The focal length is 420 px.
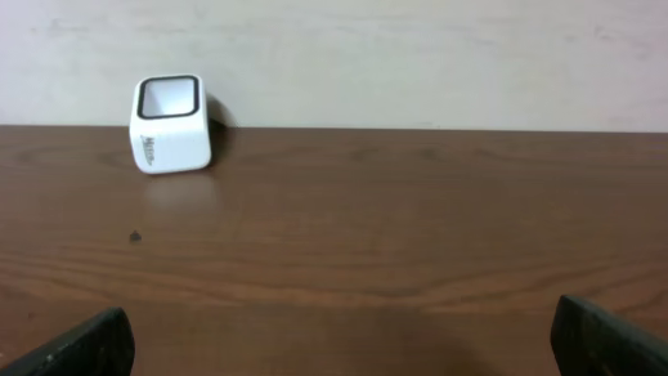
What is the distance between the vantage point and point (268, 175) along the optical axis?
0.49 meters

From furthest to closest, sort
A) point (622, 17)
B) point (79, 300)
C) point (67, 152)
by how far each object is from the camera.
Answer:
point (67, 152) → point (622, 17) → point (79, 300)

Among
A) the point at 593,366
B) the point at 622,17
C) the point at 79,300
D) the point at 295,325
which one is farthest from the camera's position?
the point at 622,17

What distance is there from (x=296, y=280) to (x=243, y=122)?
0.33 metres

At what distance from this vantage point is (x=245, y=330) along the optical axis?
0.987 ft

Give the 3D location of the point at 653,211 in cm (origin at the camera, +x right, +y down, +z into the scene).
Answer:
(32.3, 2.4, 41.9)

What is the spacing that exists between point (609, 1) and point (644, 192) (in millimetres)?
229

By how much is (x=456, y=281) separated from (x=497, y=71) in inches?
12.68

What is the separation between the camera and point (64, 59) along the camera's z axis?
22.66 inches

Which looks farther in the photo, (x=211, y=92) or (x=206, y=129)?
(x=211, y=92)

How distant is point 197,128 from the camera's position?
1.540 ft

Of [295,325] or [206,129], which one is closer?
[295,325]

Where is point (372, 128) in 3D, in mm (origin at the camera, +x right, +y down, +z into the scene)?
(55, -85, 597)

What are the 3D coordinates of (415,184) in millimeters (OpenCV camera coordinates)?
(91, -4, 470)

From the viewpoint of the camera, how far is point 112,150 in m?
0.55

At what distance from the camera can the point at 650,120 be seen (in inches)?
22.06

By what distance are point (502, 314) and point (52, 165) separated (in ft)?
1.76

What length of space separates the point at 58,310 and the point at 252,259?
152 mm

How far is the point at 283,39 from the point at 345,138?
152mm

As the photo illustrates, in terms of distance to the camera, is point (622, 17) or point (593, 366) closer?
point (593, 366)

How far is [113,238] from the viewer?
391 mm

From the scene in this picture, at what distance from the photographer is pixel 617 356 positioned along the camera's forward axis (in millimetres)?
74

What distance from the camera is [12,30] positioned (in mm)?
560
